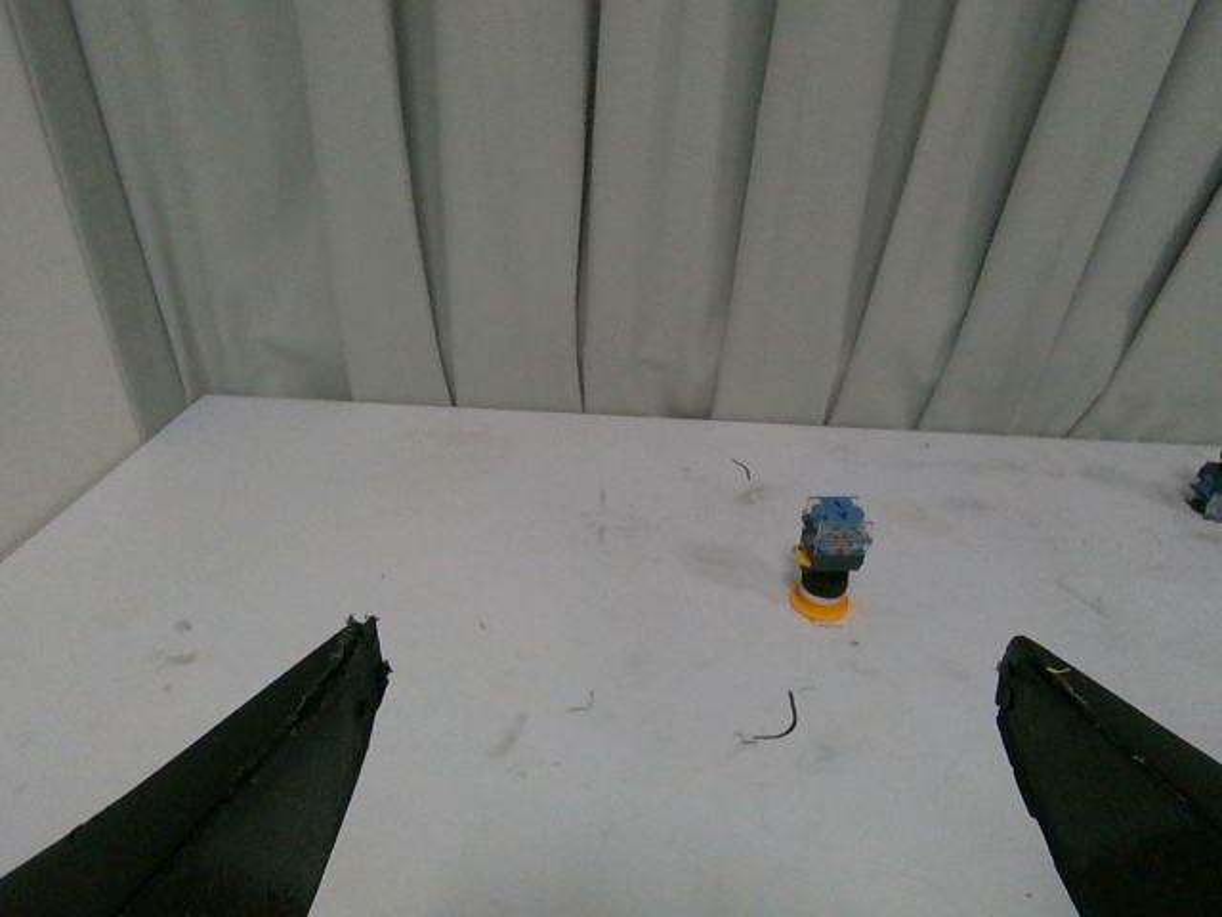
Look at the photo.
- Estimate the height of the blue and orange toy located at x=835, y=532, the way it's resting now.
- approximately 7.3 cm
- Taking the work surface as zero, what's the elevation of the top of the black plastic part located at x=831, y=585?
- approximately 2.8 cm
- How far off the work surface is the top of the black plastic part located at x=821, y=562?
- approximately 4.8 cm
